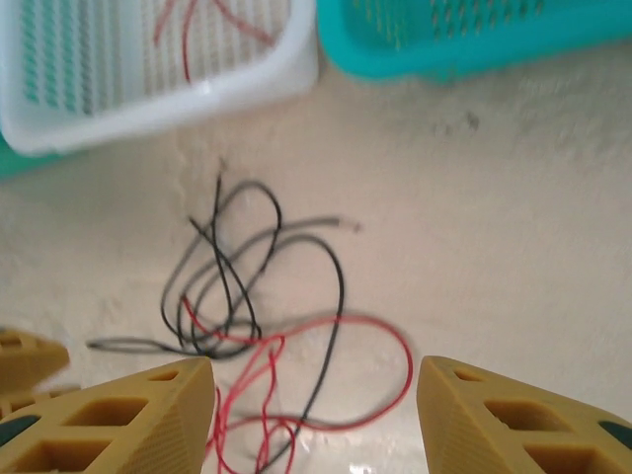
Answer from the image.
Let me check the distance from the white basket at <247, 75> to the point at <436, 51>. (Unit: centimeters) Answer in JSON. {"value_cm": 10}
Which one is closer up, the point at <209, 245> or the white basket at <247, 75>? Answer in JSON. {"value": "white basket at <247, 75>"}
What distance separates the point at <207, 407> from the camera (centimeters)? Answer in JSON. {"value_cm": 9}
